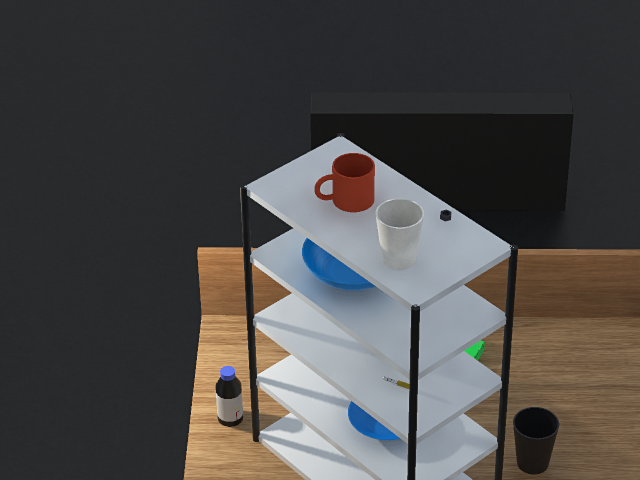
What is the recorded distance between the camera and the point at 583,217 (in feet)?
18.486

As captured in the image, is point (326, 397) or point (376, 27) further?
point (376, 27)

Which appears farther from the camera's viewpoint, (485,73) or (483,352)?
(485,73)

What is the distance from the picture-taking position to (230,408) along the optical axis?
12.327 ft

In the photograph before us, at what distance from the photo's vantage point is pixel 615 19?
6.501 m

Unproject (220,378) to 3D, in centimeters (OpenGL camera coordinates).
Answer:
(-20.1, -28.0, -373.8)

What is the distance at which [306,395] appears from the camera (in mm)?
3610

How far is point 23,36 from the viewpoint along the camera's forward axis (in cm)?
646.7

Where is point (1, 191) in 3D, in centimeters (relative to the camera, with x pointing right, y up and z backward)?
(-99.4, 15.1, -577.5)

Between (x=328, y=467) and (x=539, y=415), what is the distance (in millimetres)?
431

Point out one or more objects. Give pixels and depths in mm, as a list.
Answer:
- bottle (229, 398): 3740 mm

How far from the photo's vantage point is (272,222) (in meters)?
5.636

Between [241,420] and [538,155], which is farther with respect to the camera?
[538,155]

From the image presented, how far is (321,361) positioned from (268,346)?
53.8cm

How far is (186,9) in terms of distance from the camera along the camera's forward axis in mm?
6590

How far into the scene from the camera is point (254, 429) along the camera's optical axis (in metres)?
3.733

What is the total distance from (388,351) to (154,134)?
2.889m

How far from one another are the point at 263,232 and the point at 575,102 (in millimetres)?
1216
